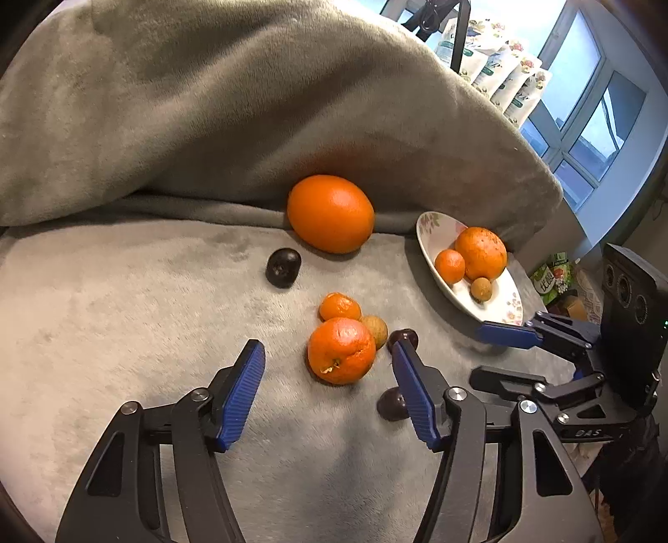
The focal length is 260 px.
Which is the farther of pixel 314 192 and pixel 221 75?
pixel 314 192

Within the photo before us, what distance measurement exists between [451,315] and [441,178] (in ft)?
0.48

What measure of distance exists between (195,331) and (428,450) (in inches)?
6.89

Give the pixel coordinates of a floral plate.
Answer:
(434, 247)

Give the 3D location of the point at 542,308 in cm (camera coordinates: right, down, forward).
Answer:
(40.3, 5.7, 35.6)

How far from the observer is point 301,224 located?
0.20 metres

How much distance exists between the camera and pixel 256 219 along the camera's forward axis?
21.4cm

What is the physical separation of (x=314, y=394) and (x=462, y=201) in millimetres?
291

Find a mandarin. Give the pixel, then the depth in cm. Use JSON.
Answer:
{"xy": [341, 350], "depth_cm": 13.7}

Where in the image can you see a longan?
[375, 330]

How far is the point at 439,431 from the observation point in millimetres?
62

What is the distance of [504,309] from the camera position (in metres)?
0.26

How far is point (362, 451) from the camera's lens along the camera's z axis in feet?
0.43

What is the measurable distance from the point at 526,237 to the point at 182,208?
565mm

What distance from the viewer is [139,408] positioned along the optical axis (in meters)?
0.06

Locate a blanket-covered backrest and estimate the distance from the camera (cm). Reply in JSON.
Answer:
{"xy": [251, 105], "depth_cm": 13.0}

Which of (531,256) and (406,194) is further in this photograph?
(531,256)

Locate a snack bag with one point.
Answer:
(551,280)

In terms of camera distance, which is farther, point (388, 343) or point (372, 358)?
point (388, 343)

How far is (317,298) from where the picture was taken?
19.1cm

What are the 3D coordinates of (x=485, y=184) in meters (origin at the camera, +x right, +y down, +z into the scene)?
(0.202, -0.120, 0.270)

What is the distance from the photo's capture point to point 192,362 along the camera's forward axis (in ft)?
0.41
